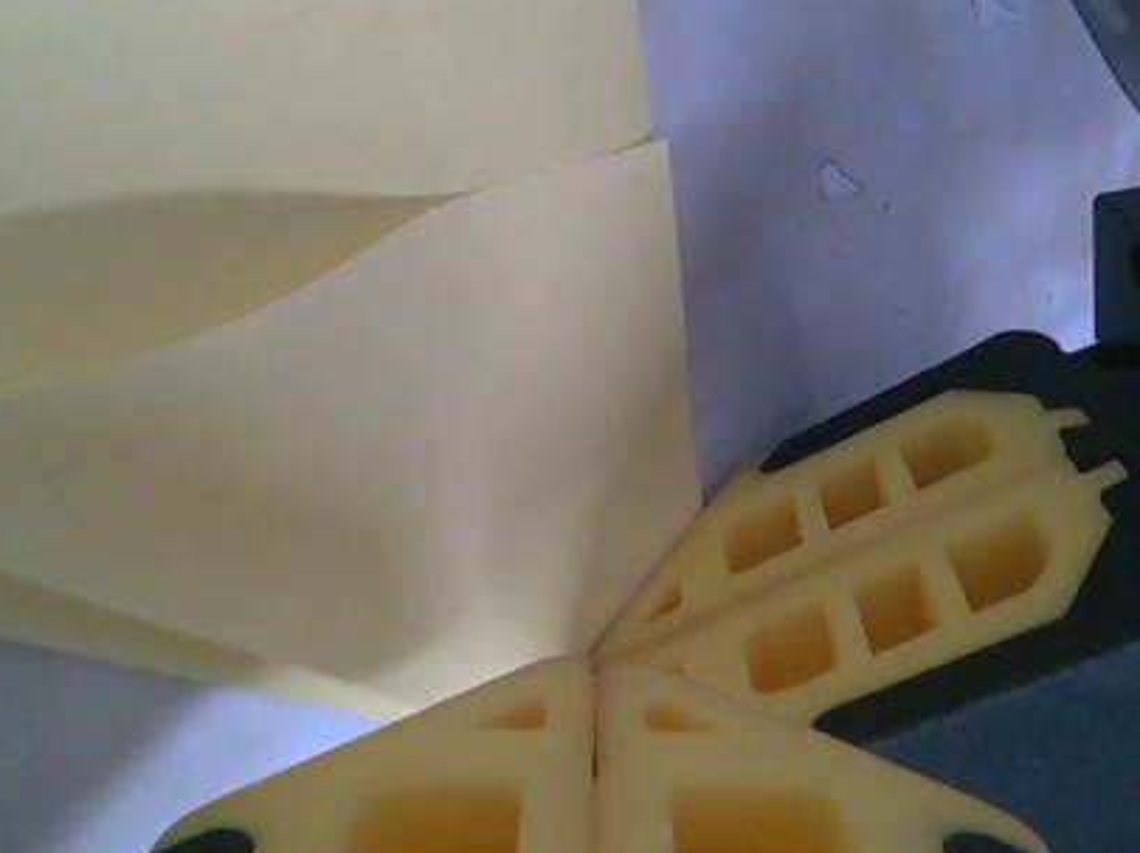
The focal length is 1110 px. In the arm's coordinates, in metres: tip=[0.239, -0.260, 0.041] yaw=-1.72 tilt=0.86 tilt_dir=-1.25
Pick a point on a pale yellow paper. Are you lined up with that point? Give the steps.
Pale yellow paper: at (401, 485)
Spot straight below the gripper: (399, 629)
Gap right in the image: about 0.001 m
Gap up in the image: about 0.014 m
Image right, in the arm's axes = (cos(yaw), sin(yaw)) = (cos(-1.72), sin(-1.72)) = (-0.149, -0.989)
Image up, in the arm's axes = (-sin(yaw), cos(yaw)) = (0.989, -0.149)
Move = gap right * image right + gap up * image up = 0.001 * (-0.149, -0.989) + 0.014 * (0.989, -0.149) = (0.014, -0.003) m
Goal = tip + move = (0.239, -0.260) + (0.014, -0.003) = (0.253, -0.263) m
Length of the move = sqrt(0.014^2 + (-0.003)^2) = 0.014 m
Lined up (within 0.02 m)? 0.014 < 0.02, so yes
